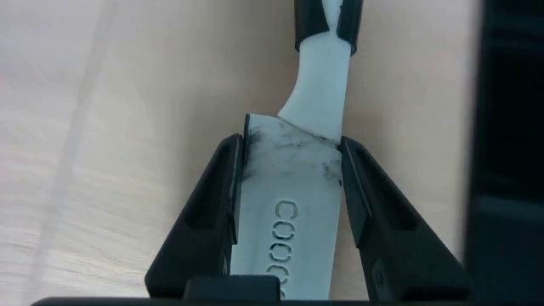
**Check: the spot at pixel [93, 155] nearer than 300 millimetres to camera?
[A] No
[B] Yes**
[B]

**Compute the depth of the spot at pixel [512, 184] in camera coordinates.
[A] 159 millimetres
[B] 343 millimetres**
[A]

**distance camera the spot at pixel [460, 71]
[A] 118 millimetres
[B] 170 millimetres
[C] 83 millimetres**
[B]

